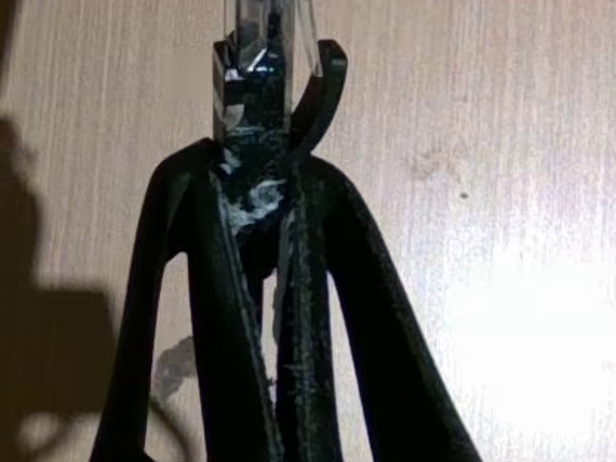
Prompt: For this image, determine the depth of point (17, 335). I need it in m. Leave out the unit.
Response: 0.388

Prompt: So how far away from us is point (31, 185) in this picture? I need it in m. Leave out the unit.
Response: 0.393

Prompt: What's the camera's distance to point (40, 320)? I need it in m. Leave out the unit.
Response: 0.389

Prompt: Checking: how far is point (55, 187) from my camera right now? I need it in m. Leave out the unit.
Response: 0.394

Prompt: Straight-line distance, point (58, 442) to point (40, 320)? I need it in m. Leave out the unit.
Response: 0.050

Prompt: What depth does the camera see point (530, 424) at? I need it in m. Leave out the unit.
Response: 0.395

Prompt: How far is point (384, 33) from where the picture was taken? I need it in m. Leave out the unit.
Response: 0.406

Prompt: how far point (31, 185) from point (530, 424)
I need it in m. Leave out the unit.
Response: 0.223

